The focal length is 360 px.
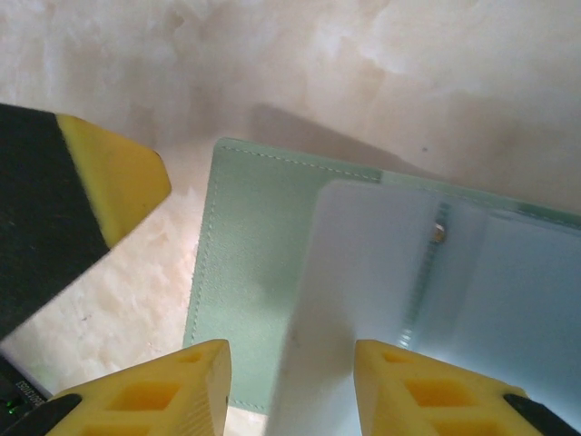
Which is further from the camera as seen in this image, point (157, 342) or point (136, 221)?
point (157, 342)

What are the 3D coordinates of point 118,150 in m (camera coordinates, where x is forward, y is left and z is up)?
(0.099, 0.048, 0.020)

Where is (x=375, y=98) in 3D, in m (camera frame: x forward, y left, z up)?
(0.126, -0.030, 0.044)

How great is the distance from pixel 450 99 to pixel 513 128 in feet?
0.068

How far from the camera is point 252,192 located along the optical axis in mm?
124

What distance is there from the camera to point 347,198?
0.346 ft

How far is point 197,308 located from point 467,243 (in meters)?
0.097

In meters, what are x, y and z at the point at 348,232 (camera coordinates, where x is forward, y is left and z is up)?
(0.106, -0.017, -0.003)

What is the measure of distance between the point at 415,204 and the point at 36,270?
9.9 cm

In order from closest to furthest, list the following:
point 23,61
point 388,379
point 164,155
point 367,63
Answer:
point 388,379
point 367,63
point 164,155
point 23,61

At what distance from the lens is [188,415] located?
0.062 m

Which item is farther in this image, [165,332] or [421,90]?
[165,332]

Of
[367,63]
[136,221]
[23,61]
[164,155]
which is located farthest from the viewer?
[23,61]

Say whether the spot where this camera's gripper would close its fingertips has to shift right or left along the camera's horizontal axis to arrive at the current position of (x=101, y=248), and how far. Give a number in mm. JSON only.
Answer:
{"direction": "left", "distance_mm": 48}

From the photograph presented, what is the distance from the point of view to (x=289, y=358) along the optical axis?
4.01 inches

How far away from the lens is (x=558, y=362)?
0.094 m

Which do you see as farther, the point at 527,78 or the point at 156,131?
the point at 156,131

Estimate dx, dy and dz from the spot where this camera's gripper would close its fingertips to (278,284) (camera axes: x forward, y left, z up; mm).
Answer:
(29, 5, 14)

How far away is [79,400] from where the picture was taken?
0.063 metres

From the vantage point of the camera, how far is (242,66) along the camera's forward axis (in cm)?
15.5

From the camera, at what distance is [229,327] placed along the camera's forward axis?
130mm

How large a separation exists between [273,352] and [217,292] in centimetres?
2.9

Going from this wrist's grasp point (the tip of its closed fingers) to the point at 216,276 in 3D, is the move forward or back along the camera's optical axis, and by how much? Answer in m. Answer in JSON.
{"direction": "forward", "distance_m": 0.037}

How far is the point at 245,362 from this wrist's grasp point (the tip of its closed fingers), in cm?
4.2

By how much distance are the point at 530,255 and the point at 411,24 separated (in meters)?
0.082

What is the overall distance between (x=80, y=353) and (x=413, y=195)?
249 millimetres

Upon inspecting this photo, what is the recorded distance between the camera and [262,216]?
0.403 feet
